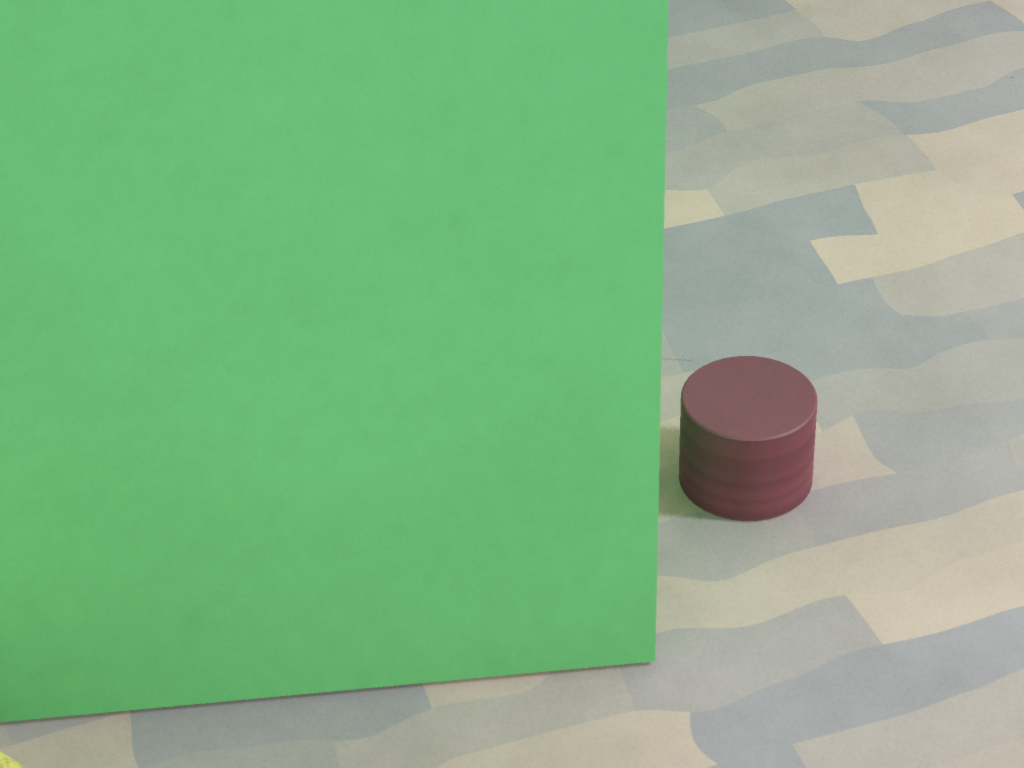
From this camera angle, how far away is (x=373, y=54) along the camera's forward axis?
54.2 centimetres

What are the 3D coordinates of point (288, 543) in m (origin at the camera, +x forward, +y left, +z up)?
(0.615, 0.048, -0.034)

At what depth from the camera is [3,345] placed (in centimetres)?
57.4

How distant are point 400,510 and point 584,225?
0.267ft

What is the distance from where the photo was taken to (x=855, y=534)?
2.247ft

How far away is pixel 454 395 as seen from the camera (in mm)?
595

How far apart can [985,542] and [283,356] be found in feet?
0.632

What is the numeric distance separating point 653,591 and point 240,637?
0.092m

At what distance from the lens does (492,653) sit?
2.108ft

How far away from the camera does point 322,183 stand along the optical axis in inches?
22.01

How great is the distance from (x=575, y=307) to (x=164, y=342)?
8.4cm

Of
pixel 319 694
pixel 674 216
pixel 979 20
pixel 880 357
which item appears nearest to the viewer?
pixel 319 694

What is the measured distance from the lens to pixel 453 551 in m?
0.622

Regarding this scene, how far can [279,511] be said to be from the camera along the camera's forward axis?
609 mm

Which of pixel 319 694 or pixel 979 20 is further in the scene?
pixel 979 20

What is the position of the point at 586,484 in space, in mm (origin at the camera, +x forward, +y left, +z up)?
(615, -16, -22)

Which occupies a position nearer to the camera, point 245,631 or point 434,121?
point 434,121

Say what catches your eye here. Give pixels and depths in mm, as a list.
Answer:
- cylinder (747, 438): 673 mm
